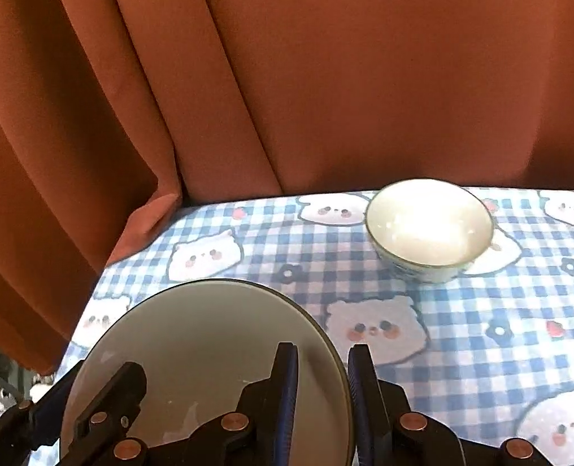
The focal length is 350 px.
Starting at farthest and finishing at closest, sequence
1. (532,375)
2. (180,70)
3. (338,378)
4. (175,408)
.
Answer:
(180,70) > (532,375) > (175,408) > (338,378)

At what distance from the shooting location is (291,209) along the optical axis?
1.526 ft

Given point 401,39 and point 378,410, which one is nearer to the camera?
point 378,410

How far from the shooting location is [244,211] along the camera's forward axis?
48.0cm

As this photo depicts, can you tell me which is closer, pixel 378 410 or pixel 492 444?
pixel 378 410

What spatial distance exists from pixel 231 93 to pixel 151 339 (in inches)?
12.19

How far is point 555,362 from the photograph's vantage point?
0.239 meters

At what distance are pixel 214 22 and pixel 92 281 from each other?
0.473 metres

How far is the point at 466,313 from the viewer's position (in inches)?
11.91

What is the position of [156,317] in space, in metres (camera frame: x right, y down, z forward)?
(-0.055, 0.034, 0.135)

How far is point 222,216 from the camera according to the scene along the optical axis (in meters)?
0.485

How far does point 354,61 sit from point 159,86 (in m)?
0.212

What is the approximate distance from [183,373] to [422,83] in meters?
0.359

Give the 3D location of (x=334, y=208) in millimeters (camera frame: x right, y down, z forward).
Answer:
(62, -32, 453)

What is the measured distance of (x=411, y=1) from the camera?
0.889 feet

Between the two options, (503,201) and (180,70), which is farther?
(503,201)

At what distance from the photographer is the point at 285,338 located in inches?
4.55

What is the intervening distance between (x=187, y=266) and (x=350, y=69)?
302mm

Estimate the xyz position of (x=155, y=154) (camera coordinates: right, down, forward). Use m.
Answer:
(-0.161, -0.098, 0.399)

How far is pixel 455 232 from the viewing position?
1.110 feet

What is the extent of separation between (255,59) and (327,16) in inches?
3.54

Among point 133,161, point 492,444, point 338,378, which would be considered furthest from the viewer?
point 133,161

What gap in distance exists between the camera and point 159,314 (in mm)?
135
